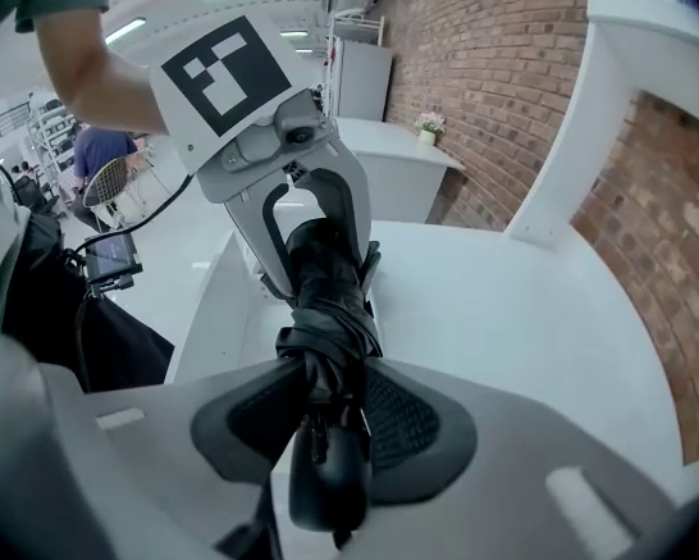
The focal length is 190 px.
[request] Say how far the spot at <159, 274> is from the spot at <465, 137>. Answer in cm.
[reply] approx 223.3 cm
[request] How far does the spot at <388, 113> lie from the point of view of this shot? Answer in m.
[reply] Close to 1.677 m.
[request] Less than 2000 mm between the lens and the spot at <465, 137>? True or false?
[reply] true
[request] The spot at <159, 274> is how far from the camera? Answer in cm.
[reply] Its depth is about 112.8 cm.
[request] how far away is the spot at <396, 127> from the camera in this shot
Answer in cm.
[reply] Around 138.0 cm.
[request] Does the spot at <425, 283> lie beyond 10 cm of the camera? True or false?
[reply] true
